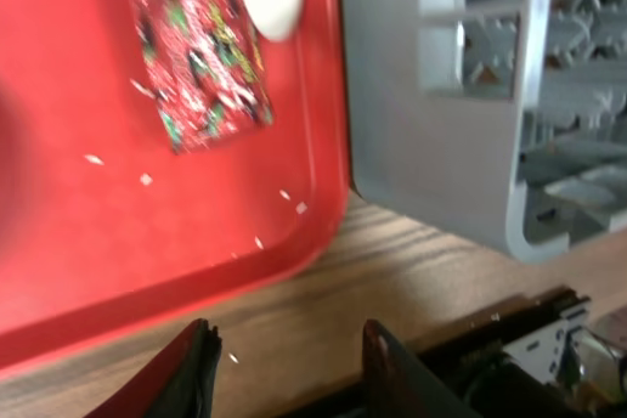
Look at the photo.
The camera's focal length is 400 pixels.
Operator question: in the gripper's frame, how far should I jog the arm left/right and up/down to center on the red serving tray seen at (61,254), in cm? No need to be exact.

Go 10cm left and 3cm down.

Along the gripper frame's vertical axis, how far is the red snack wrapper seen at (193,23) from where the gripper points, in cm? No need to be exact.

Go 7cm up.

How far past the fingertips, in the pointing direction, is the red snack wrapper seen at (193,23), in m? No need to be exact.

The red snack wrapper seen at (193,23): 0.11m.

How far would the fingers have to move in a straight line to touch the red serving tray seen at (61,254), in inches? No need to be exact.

About 5in.

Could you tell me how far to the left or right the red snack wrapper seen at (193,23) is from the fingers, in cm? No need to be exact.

That's 4cm left.

